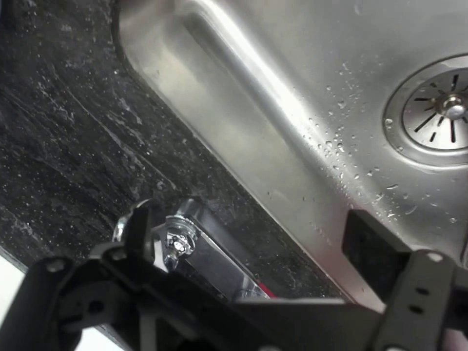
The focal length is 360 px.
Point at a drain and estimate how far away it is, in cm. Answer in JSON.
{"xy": [431, 123], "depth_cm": 33.6}
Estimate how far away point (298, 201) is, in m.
0.34
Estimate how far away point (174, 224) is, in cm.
30.0
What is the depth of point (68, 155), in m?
0.34
